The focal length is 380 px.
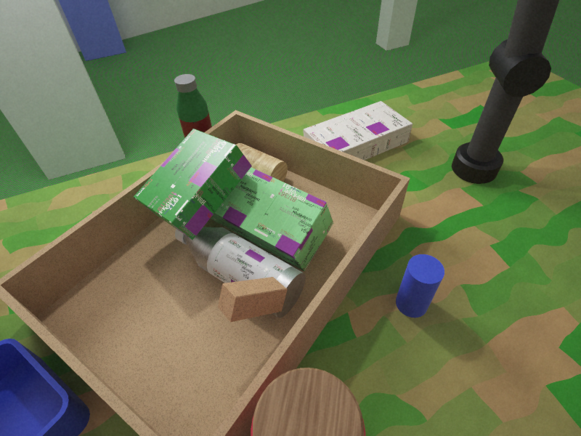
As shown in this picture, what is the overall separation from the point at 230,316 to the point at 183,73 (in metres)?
2.523

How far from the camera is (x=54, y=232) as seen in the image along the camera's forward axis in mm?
546

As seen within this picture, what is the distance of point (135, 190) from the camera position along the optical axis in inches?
19.58

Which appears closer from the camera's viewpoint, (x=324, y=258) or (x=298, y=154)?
(x=324, y=258)

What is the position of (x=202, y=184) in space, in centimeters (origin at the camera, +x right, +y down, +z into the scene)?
(-9.9, -3.7, 42.3)

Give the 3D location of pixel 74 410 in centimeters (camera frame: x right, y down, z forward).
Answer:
(-20.3, 18.1, 35.3)

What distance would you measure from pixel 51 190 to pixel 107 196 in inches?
3.82

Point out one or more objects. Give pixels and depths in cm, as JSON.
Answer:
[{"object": "box", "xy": [194, 182], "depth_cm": 43.1}]

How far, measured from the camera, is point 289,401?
0.255 meters

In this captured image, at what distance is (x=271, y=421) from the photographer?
0.811 ft

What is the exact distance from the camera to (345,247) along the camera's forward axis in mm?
507

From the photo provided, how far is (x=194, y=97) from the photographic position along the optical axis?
1.826ft

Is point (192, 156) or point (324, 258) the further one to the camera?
point (324, 258)

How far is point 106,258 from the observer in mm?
504

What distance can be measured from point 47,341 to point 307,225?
0.932 feet

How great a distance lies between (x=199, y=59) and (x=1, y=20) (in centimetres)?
142.7

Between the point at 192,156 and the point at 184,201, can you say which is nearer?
the point at 184,201

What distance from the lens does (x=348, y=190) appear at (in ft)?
1.841
